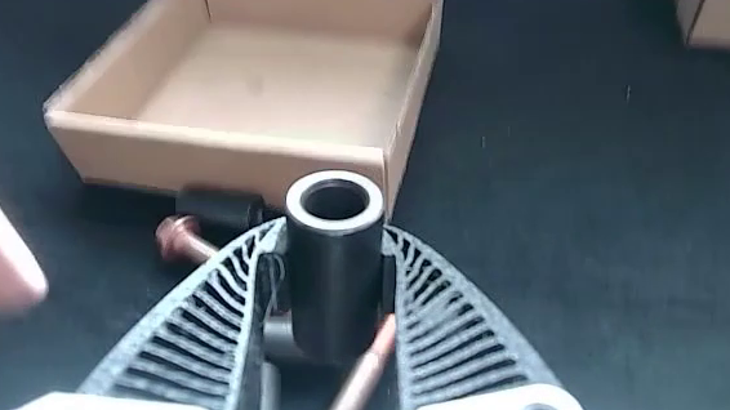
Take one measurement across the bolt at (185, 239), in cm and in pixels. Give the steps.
Real size: about 1.8 cm
Endpoints: (162, 257), (198, 230)
Apparent size = sqrt((198 - 162)^2 + (257 - 230)^2) = 45 px
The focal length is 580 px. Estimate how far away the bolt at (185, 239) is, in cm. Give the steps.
Depth = focal length * real size / apparent size = 580 * 1.8 / 45 = 23.2 cm
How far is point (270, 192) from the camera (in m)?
0.267
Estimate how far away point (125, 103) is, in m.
0.311
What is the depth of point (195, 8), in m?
0.370
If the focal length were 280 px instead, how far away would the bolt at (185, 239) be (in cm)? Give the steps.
Depth = focal length * real size / apparent size = 280 * 1.8 / 45 = 11.2 cm
